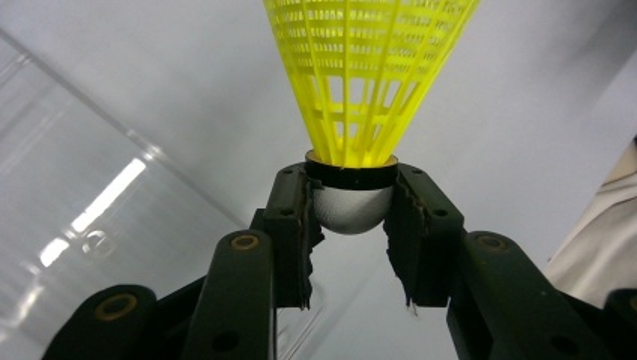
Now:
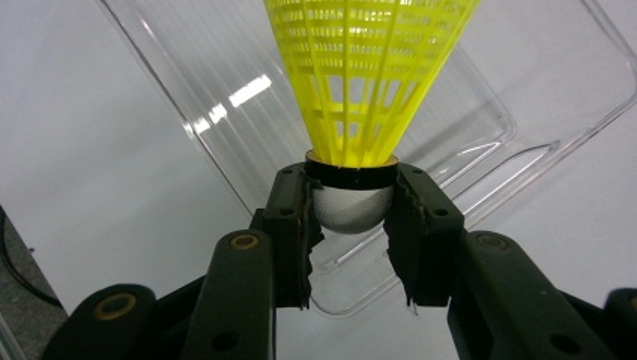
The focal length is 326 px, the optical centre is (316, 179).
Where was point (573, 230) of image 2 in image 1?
[383, 325]
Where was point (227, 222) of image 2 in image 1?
out of view
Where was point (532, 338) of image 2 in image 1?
on the gripper
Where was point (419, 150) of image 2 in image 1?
hidden
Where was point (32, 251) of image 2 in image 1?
out of view
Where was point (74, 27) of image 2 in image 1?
out of view
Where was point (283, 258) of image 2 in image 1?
on the gripper
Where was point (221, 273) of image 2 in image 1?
on the gripper
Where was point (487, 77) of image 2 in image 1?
hidden
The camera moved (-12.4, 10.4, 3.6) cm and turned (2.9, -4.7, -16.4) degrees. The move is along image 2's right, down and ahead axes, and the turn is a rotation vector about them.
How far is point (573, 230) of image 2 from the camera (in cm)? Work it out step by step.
In image 1: (383, 325)
Lens distortion: small
Corrected for the turn = (383, 325) rotated by (-2.9, 4.7, 16.4) degrees = (365, 365)
Disparity in x = 365 - 573 = -208 px
Pixels from centre = 365 - 316 = 49 px
Depth = (focal length * move right - pixels from centre * move ahead) / disparity = (326 * (-12.4) - 49 * 3.6) / (-208) = (-4042.4 - 176.4) / (-208) = -4218.8 / (-208) = 20.3 cm
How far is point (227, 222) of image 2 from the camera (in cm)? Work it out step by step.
In image 1: out of view, so can't triangulate
Depth ~ 18.4 cm
